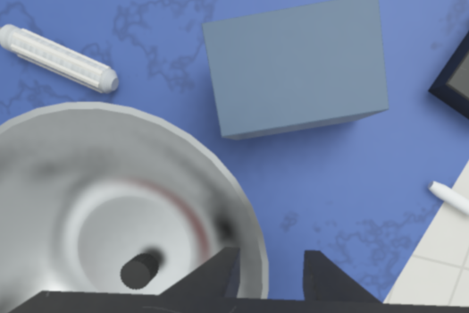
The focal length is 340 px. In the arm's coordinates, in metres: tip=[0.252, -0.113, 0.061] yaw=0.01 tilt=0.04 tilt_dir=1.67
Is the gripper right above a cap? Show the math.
Cap: pixel (139, 271)
Spot straight below the gripper: (273, 229)
Gap right in the picture ≈ -0.075 m
Gap up in the picture ≈ -0.023 m
Picture right, in the arm's axes = (cos(yaw), sin(yaw)) = (cos(0.01), sin(0.01)) = (1.000, 0.010)
Picture up, in the arm's axes = (-sin(yaw), cos(yaw)) = (-0.010, 1.000)
Move = gap right * picture right + gap up * picture up = -0.075 * (1.000, 0.010) + (-0.023) * (-0.010, 1.000) = (-0.075, -0.024) m
New position = tip + move = (0.252, -0.113) + (-0.075, -0.024) = (0.177, -0.137) m
Length of the move = sqrt((-0.075)^2 + (-0.024)^2) = 0.079 m
Lined up (within 0.02 m)? 0.079 >= 0.02, so no
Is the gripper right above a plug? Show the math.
Plug: pixel (460, 202)
Spot straight below the gripper: (273, 229)
Gap right in the picture ≈ 0.107 m
Gap up in the picture ≈ 0.022 m
Picture right, in the arm's axes = (cos(yaw), sin(yaw)) = (cos(0.01), sin(0.01)) = (1.000, 0.010)
Picture up, in the arm's axes = (-sin(yaw), cos(yaw)) = (-0.010, 1.000)
Move = gap right * picture right + gap up * picture up = 0.107 * (1.000, 0.010) + 0.022 * (-0.010, 1.000) = (0.107, 0.023) m
New position = tip + move = (0.252, -0.113) + (0.107, 0.023) = (0.359, -0.090) m
Length of the move = sqrt(0.107^2 + 0.023^2) = 0.109 m
Lined up (within 0.02 m)? 0.109 >= 0.02, so no
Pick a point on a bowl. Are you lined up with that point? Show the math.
Bowl: pixel (107, 205)
Spot straight below the gripper: (273, 229)
Gap right in the picture ≈ -0.099 m
Gap up in the picture ≈ 0.011 m
Picture right, in the arm's axes = (cos(yaw), sin(yaw)) = (cos(0.01), sin(0.01)) = (1.000, 0.010)
Picture up, in the arm's axes = (-sin(yaw), cos(yaw)) = (-0.010, 1.000)
Move = gap right * picture right + gap up * picture up = -0.099 * (1.000, 0.010) + 0.011 * (-0.010, 1.000) = (-0.099, 0.010) m
New position = tip + move = (0.252, -0.113) + (-0.099, 0.010) = (0.153, -0.103) m
Length of the move = sqrt((-0.099)^2 + 0.010^2) = 0.100 m
Lined up (within 0.02 m)? 0.100 >= 0.02, so no
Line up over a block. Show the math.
Block: pixel (297, 67)
Spot straight below the gripper: (273, 229)
Gap right in the picture ≈ 0.008 m
Gap up in the picture ≈ 0.081 m
Picture right, in the arm's axes = (cos(yaw), sin(yaw)) = (cos(0.01), sin(0.01)) = (1.000, 0.010)
Picture up, in the arm's axes = (-sin(yaw), cos(yaw)) = (-0.010, 1.000)
Move = gap right * picture right + gap up * picture up = 0.008 * (1.000, 0.010) + 0.081 * (-0.010, 1.000) = (0.007, 0.081) m
New position = tip + move = (0.252, -0.113) + (0.007, 0.081) = (0.259, -0.032) m
Length of the move = sqrt(0.007^2 + 0.081^2) = 0.081 m
Lined up to begin with (within 0.02 m)? 0.081 >= 0.02, so no
